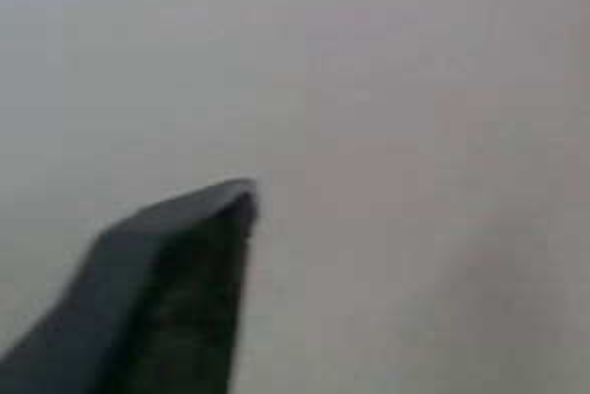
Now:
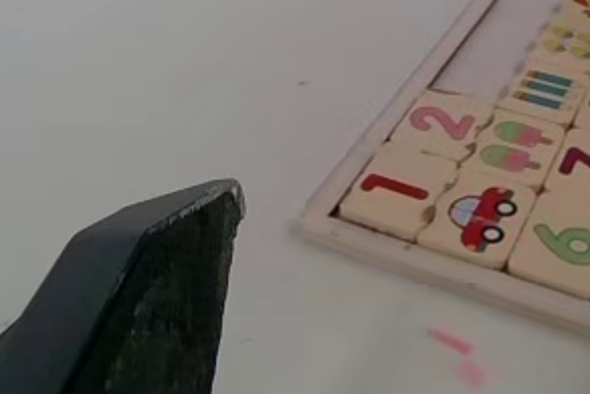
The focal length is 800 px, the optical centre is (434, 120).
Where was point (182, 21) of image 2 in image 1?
out of view
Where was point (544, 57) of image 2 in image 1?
out of view
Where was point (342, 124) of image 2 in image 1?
out of view
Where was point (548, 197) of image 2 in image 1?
out of view
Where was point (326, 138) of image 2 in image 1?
out of view
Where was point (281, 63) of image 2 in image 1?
out of view
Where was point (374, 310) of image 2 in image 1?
out of view
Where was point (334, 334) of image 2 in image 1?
out of view
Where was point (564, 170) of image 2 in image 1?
out of view
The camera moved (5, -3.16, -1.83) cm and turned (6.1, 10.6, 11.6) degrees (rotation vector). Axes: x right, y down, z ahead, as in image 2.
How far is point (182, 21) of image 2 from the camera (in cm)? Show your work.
In image 1: out of view, so can't triangulate
Depth ≈ 33.5 cm
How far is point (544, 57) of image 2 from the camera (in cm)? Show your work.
In image 1: out of view, so can't triangulate
Depth ≈ 31.6 cm
